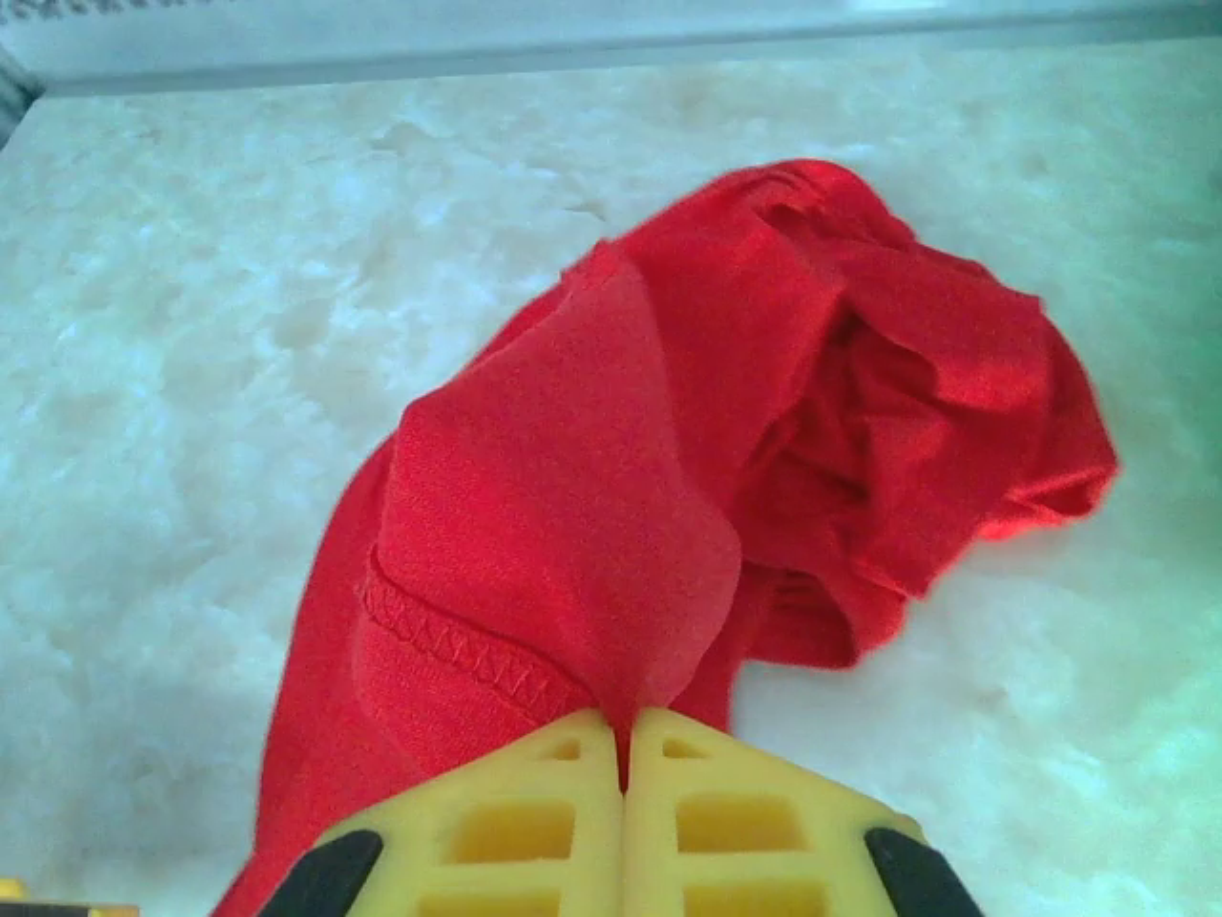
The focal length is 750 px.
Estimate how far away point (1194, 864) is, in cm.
24.2
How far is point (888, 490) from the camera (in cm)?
27.4
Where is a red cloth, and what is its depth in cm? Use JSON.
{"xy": [732, 444], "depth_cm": 29.5}
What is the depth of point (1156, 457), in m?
0.30
